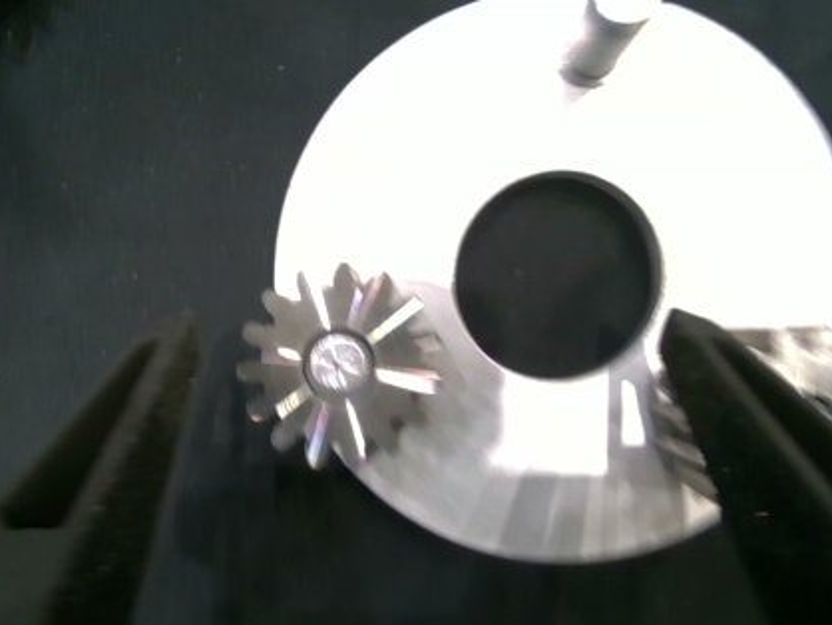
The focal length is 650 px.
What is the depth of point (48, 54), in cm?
17.1
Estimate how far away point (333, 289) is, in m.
0.14
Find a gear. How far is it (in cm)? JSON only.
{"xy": [345, 371], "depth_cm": 13.4}
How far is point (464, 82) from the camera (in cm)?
15.5
